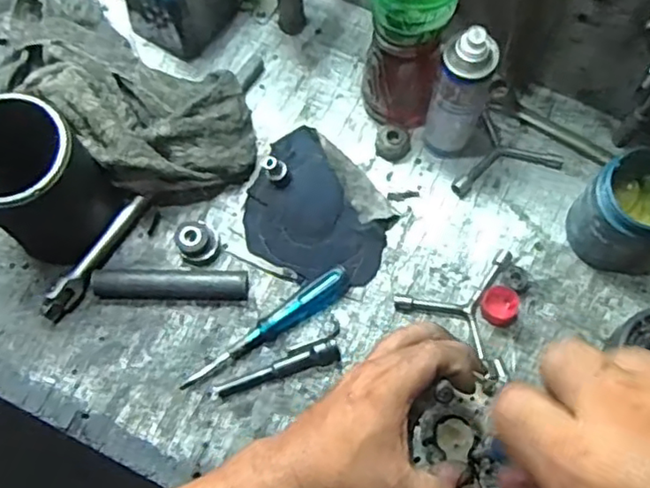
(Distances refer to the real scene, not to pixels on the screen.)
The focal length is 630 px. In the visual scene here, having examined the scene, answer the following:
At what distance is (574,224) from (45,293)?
0.558m

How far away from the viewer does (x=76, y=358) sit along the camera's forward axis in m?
0.646

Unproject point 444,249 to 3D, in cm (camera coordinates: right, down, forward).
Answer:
(12.9, 0.8, 68.3)

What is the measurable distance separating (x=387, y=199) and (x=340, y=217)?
57 mm

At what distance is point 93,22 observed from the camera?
2.540 feet

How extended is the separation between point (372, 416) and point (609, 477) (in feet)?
0.712

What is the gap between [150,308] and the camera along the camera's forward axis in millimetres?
665

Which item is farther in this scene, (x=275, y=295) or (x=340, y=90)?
(x=340, y=90)

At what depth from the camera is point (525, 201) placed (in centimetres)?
70.7

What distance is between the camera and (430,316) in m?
0.652

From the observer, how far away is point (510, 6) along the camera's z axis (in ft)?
2.274

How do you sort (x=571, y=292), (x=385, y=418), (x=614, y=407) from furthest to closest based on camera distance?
1. (x=571, y=292)
2. (x=385, y=418)
3. (x=614, y=407)

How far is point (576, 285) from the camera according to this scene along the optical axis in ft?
2.189

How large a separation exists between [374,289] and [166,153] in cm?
26.1

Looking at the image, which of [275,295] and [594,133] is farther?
[594,133]

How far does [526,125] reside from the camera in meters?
0.745

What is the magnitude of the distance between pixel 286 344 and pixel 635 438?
0.472m

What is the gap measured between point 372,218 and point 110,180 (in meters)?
0.279

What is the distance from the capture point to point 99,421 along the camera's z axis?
62.0 centimetres

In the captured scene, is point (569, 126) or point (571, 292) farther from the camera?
point (569, 126)

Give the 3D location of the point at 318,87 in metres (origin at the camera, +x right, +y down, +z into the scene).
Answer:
(-0.007, -0.176, 0.765)

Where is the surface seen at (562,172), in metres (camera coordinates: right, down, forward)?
(0.265, -0.076, 0.717)

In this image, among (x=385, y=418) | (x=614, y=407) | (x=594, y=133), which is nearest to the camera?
(x=614, y=407)
